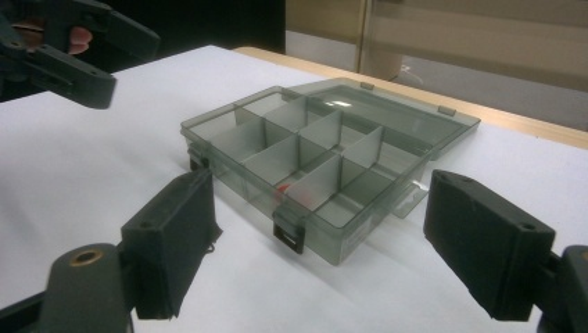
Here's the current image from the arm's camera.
Tell me the distance from the viewpoint to the point at (407, 264). approx. 21.0 centimetres
How far apart are the box at pixel (312, 160) and the point at (380, 29) in real space, point to point? approx. 163.6 centimetres
Give me the depth of the point at (527, 18). approx. 124.6 centimetres
Give me the range from the camera to the box at pixel (312, 160). approx. 27.4 centimetres
what is distance between the point at (312, 287) and the point at (408, 115) approx. 26.2 centimetres
The point at (43, 171) to the point at (527, 18), how far? approx. 166.7 centimetres
What's the additional depth of the point at (380, 29) compared with the point at (43, 171)? approx. 135.3 centimetres
